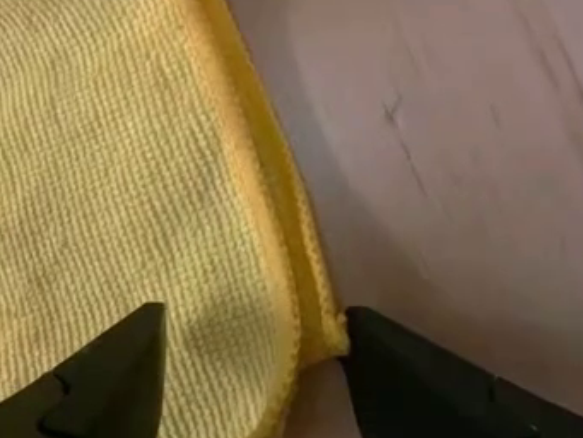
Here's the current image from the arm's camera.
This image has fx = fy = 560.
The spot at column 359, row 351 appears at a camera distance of 3.8 inches.
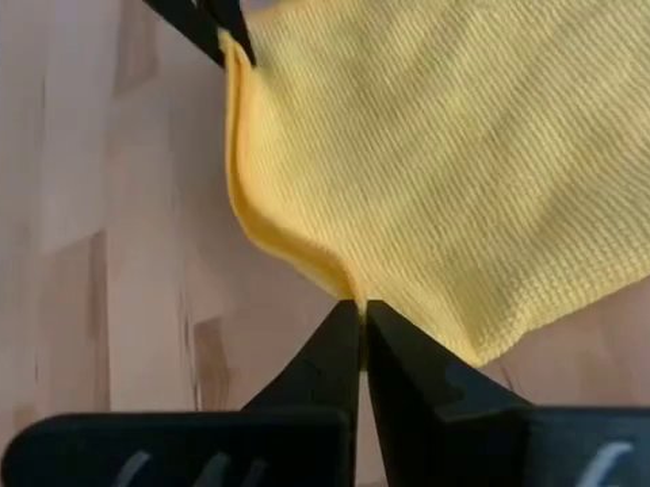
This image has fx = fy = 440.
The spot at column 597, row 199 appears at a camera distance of 4.8 inches.
